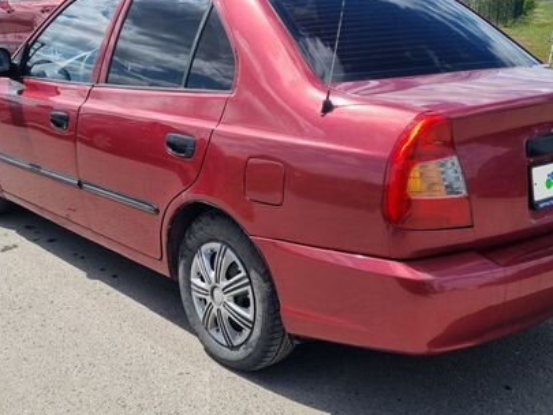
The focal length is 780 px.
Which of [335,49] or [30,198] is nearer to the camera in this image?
[335,49]

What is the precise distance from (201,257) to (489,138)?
1384mm

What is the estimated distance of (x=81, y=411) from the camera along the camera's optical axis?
3117 mm

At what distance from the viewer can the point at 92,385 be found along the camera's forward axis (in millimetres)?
3317

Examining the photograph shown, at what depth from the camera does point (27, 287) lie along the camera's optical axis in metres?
4.39

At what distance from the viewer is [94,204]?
13.3ft

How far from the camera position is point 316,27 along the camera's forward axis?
3244 mm

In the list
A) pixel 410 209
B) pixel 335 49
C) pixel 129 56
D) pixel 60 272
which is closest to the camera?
pixel 410 209

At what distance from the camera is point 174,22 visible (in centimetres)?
367

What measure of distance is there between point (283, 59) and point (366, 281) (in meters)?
0.96

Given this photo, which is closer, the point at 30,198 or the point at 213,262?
the point at 213,262

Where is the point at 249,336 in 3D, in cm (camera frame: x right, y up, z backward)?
(-11, -54, -327)

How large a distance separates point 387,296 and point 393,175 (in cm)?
42

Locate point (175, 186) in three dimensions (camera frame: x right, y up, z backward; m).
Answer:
(-0.44, 0.09, -3.41)

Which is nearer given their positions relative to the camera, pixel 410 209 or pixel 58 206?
pixel 410 209

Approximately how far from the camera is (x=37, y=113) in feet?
14.4

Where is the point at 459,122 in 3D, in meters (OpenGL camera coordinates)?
(0.61, 0.29, -2.60)

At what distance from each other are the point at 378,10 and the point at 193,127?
3.34ft

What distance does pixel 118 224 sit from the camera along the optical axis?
154 inches

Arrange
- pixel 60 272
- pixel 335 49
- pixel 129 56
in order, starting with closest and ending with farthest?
1. pixel 335 49
2. pixel 129 56
3. pixel 60 272

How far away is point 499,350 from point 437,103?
1.45 m

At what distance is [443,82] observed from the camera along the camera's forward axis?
10.1 ft

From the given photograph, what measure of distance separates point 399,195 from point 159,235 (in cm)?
142
